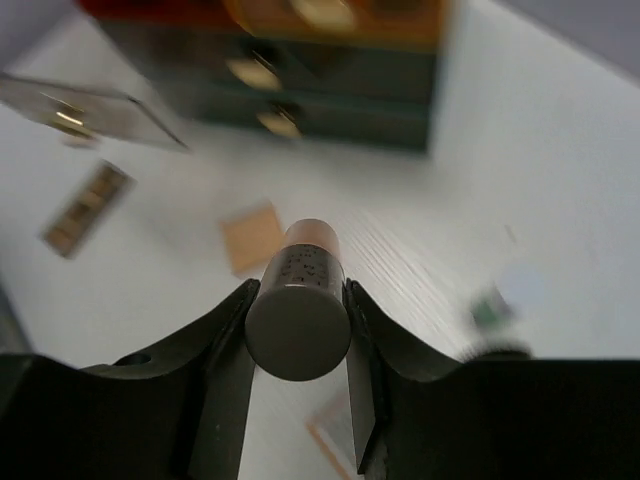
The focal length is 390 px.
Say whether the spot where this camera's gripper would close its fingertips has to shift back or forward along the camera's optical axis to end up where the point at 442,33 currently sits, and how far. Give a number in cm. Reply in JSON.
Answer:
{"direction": "forward", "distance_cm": 13.2}

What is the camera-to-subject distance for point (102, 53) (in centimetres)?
57.2

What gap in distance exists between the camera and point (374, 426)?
0.071m

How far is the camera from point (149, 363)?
2.83 inches

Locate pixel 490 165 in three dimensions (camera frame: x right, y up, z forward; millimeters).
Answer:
(178, 84, 407)

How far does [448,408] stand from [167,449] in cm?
4.6

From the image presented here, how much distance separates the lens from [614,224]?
36.6 cm

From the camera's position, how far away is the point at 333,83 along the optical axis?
36.4 centimetres

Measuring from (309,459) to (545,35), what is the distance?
51.4 centimetres

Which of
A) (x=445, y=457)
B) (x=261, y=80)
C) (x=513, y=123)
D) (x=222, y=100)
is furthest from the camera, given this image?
(x=222, y=100)

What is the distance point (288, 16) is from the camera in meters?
0.296

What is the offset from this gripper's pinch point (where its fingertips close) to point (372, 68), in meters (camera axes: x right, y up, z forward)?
(0.050, 0.166, 0.180)

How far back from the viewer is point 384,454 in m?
0.069

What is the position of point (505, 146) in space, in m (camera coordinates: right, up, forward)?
(0.195, 0.105, 0.409)

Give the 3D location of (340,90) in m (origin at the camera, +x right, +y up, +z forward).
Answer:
(0.019, 0.148, 0.371)

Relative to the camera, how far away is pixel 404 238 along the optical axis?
1.323ft

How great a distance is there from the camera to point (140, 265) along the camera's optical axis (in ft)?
1.499

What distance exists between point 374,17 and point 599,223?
28.3 cm

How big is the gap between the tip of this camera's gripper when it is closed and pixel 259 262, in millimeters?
279

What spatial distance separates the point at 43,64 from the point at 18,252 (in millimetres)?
302

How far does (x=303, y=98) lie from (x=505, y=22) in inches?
10.28

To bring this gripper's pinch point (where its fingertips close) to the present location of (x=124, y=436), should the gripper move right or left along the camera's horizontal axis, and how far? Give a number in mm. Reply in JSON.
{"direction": "left", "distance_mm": 19}

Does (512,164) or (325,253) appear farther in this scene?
(512,164)

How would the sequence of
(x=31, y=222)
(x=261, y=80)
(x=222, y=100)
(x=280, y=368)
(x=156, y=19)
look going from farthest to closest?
(x=31, y=222) > (x=222, y=100) > (x=261, y=80) > (x=156, y=19) > (x=280, y=368)

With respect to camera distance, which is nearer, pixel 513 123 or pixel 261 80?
pixel 261 80

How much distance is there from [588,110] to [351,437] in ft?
1.327
